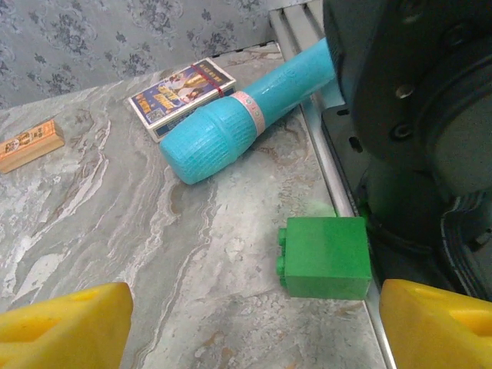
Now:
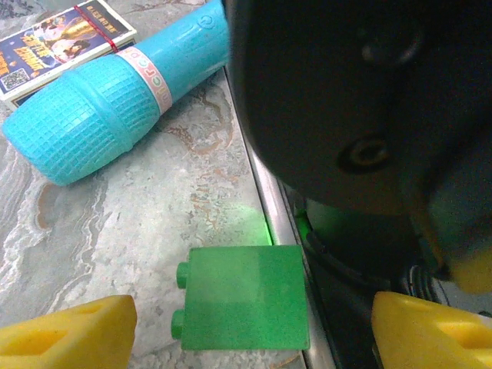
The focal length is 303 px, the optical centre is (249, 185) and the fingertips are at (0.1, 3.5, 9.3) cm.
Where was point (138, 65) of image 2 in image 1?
[246, 103]
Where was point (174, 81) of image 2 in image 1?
[268, 113]
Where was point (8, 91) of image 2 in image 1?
[151, 123]
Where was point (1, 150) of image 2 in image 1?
[143, 163]
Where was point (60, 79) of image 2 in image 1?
[197, 112]
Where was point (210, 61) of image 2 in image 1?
[292, 99]
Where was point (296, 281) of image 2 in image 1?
[361, 239]
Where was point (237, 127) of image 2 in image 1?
[311, 147]
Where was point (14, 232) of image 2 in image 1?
[156, 215]
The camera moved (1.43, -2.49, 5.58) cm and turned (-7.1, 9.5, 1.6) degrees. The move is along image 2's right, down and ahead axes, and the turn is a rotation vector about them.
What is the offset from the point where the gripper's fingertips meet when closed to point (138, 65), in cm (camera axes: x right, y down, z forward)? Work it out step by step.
Match in image 1: (246, 103)
Lens distortion: small
With the camera's turn undone = (246, 103) rotated by (7.1, -9.5, -1.6) degrees = (191, 60)
Parallax in x = 191 − 138 = 53 px
Pixels from centre = 191 − 249 = -58 px
Depth = (focal length × move right − pixels from centre × move ahead) / parallax = (303 × 1.43 − (-58) × 5.58) / 53 = (433.29 − (-323.64)) / 53 = 756.93 / 53 = 14.3 cm
Right of the camera = (x − centre x) × depth / focal length = (138 − 249) × 14.3 / 303 = -5.2 cm
Down from the camera = (y − centre y) × depth / focal length = (65 − 185) × 14.3 / 303 = -5.7 cm
From the fingertips = (right, down, depth) − fingertips = (-5.2, -5.7, 14.3) − (0.1, 3.5, 9.3) = (-5.3, -9.2, 5.0) cm
Would closing now pinch that exact spot? no
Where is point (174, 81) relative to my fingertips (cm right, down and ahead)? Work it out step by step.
Match in image 1: (268, 113)
Lens distortion: small
With the camera's turn undone = (268, 113) rotated by (7.1, -9.5, -1.6) degrees = (215, 72)
Parallax in x = 215 − 174 = 41 px
Pixels from centre = 215 − 249 = -34 px
Depth = (focal length × move right − pixels from centre × move ahead) / parallax = (303 × 1.43 − (-34) × 5.58) / 41 = (433.29 − (-189.72)) / 41 = 623.01 / 41 = 15.2 cm
Right of the camera = (x − centre x) × depth / focal length = (174 − 249) × 15.2 / 303 = -3.8 cm
Down from the camera = (y − centre y) × depth / focal length = (81 − 185) × 15.2 / 303 = -5.2 cm
From the fingertips = (right, down, depth) − fingertips = (-3.8, -5.2, 15.2) − (0.1, 3.5, 9.3) = (-3.9, -8.7, 5.9) cm
Would closing now pinch that exact spot? no
